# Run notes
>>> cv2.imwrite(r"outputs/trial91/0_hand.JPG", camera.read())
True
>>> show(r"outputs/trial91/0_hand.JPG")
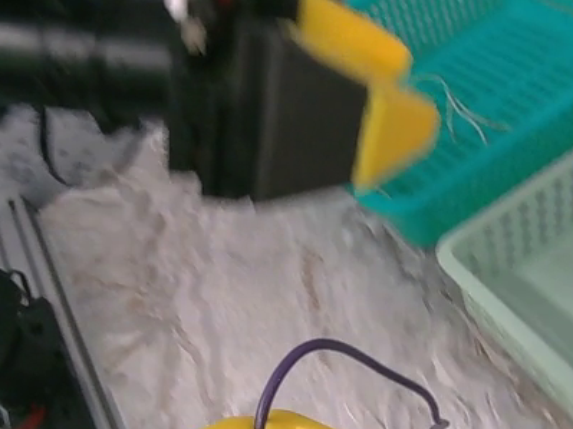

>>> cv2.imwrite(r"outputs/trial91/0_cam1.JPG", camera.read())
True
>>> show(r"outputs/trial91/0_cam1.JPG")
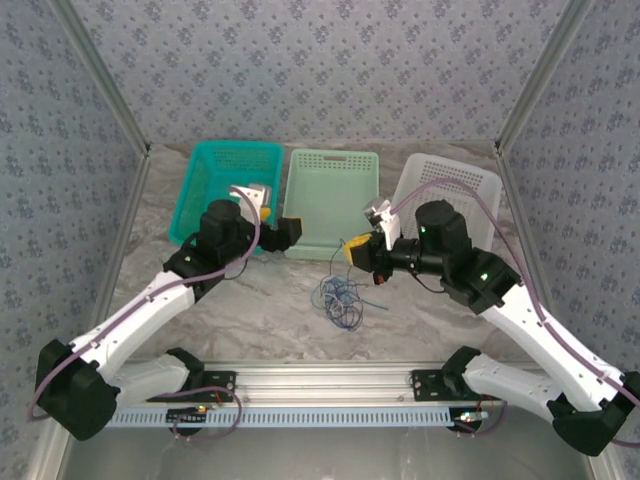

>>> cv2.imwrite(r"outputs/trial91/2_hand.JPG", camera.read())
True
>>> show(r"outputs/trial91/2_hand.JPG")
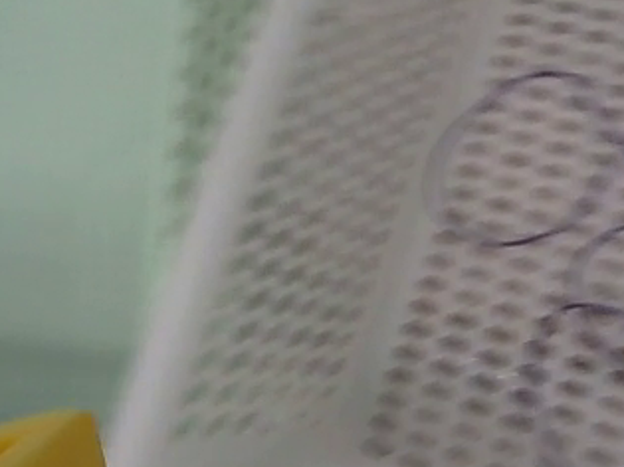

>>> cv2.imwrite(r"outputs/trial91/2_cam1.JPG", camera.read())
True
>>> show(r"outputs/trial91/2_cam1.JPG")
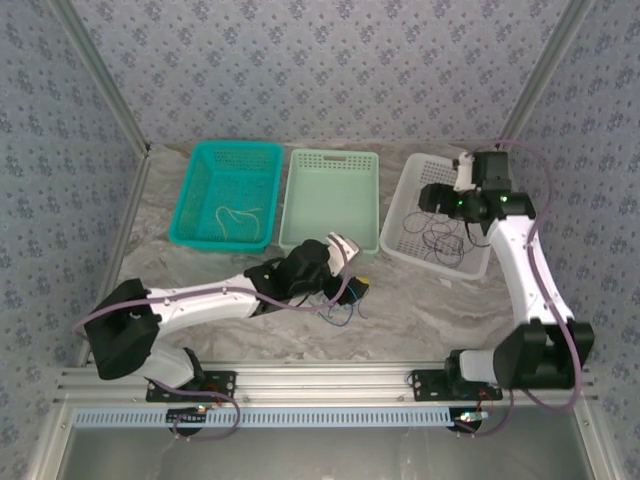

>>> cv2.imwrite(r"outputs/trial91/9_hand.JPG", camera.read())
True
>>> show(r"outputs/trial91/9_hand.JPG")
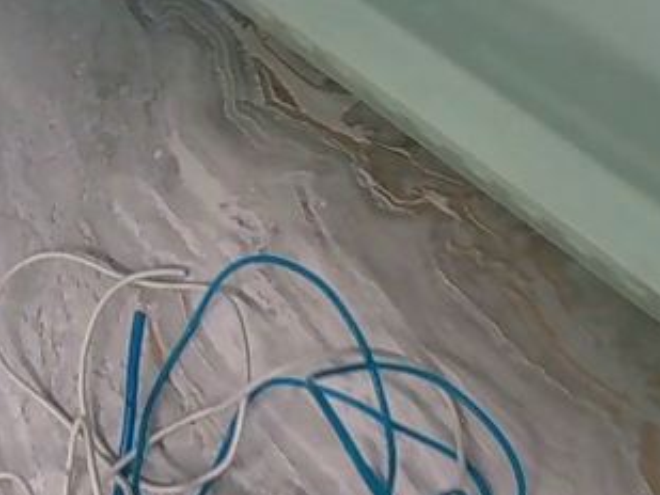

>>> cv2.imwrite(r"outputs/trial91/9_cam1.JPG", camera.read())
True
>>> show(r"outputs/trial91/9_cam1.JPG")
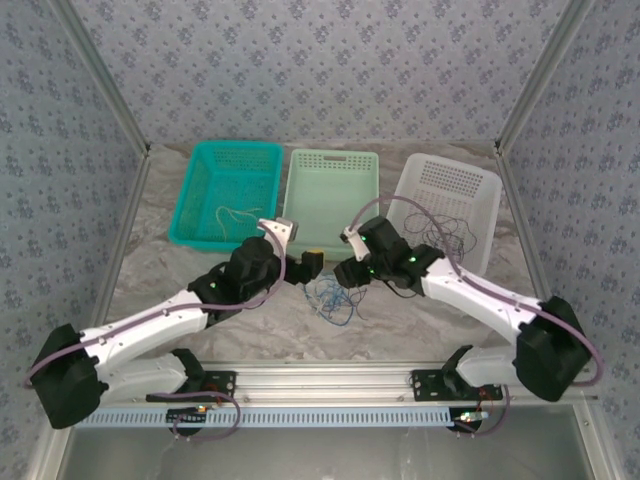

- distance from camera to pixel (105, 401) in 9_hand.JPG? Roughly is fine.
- 231 mm
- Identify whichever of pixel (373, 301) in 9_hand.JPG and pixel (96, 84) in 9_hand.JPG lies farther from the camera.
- Pixel (96, 84) in 9_hand.JPG
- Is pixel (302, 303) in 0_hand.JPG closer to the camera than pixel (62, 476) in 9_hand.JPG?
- No
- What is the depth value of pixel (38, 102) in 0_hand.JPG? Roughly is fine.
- 234 mm
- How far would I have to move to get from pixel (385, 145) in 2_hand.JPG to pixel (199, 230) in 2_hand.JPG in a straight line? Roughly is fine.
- 83 mm
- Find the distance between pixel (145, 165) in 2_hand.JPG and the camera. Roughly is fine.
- 370 mm
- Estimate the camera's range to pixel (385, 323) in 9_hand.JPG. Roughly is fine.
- 216 mm
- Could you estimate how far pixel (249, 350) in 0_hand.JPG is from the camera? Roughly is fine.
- 469 mm
